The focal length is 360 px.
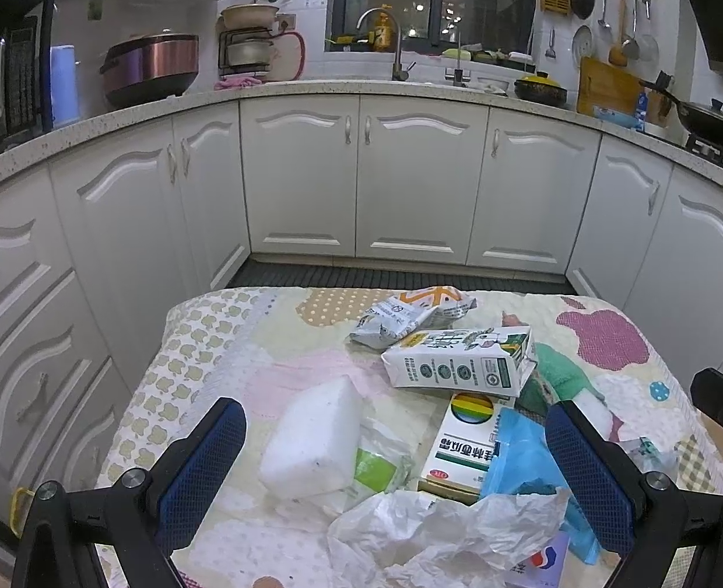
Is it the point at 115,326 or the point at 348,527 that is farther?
the point at 115,326

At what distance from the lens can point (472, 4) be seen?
136.2 cm

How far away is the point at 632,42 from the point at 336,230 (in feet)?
5.342

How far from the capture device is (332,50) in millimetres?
1495

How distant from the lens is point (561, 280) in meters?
1.414

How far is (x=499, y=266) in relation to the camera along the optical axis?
1428 millimetres

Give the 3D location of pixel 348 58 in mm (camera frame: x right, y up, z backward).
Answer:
(-91, 1147, -1486)

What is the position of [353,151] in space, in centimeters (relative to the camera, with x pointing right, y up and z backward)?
(-3.6, 51.6, -123.8)

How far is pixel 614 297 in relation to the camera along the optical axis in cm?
101.2

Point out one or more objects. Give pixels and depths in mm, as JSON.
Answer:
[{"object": "medicine box", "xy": [464, 450], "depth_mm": 225}, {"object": "blue packet", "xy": [523, 455], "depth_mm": 204}, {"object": "foil wrapper", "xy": [406, 315], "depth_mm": 341}, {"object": "milk carton", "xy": [459, 362], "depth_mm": 248}, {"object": "patterned quilted table", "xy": [214, 356], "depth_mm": 344}, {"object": "white foam block", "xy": [313, 444], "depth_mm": 200}]

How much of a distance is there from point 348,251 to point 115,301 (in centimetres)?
96.1

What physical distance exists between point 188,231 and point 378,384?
886mm

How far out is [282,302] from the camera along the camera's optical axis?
0.419m

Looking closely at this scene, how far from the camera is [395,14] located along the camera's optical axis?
143.8 centimetres

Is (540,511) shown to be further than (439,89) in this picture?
No

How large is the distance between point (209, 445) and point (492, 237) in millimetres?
1433

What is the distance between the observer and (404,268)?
4.868ft

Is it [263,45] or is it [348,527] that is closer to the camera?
[348,527]
